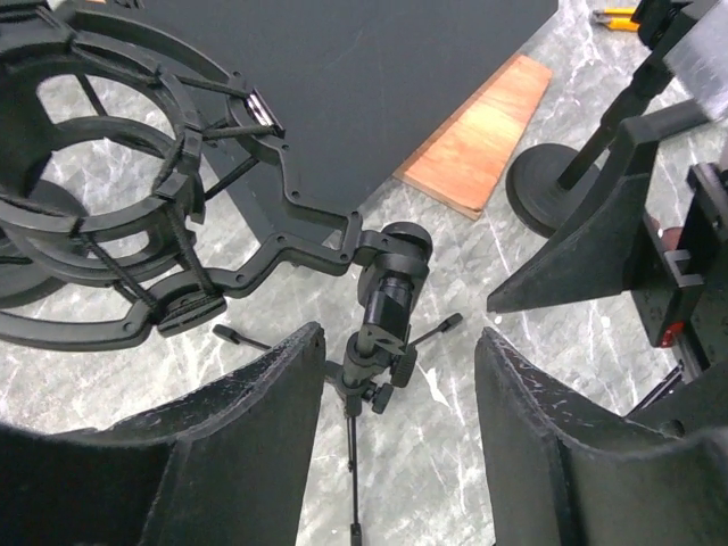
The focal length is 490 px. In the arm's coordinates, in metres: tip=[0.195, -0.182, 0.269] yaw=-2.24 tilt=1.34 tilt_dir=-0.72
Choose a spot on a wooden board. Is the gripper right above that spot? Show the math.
Wooden board: pixel (453, 167)
Where the gripper would land: (342, 438)
Error right in the picture ≈ 0.086 m
Error up in the picture ≈ 0.253 m
Picture right, in the arm's axes = (cos(yaw), sin(yaw)) = (cos(-2.24), sin(-2.24)) = (-0.620, -0.784)
Picture up, in the arm's axes = (-sin(yaw), cos(yaw)) = (0.784, -0.620)
Move = error right × picture right + error up × picture up = 0.086 × (-0.620, -0.784) + 0.253 × (0.784, -0.620) = (0.145, -0.224) m
New position = tip + move = (0.195, -0.182) + (0.145, -0.224) = (0.340, -0.406) m
Length of the move = √(0.145² + (-0.224)²) = 0.267 m
Lined up (within 0.02 m)? 0.267 ≥ 0.02, so no
